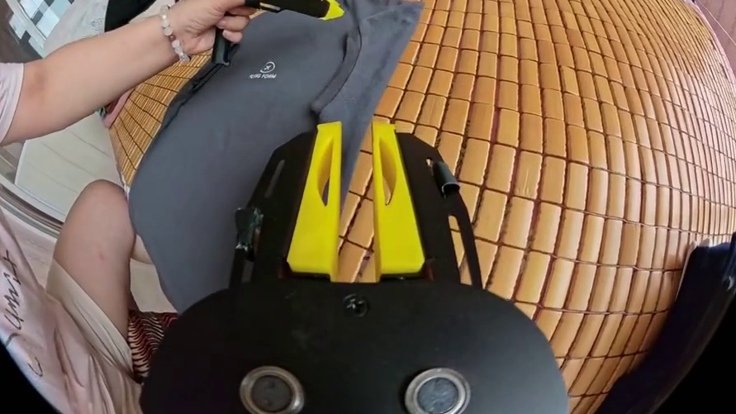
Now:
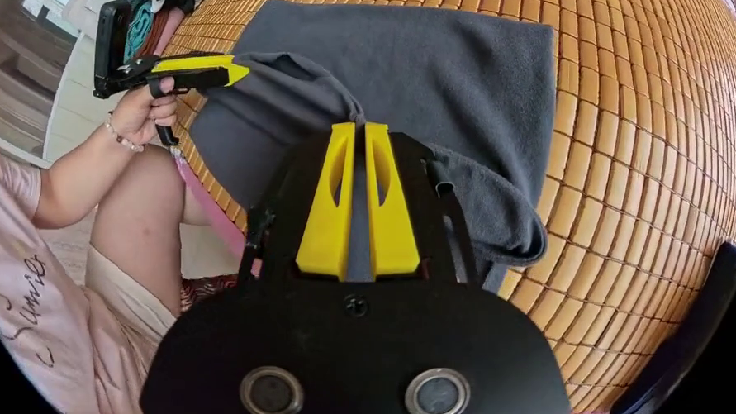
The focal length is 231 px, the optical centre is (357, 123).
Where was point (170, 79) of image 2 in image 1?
moved
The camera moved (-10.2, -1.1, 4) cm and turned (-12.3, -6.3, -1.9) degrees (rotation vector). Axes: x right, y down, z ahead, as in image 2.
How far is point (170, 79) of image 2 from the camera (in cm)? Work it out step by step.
Match in image 1: it moved, so can't triangulate
Estimated depth ≈ 21.0 cm
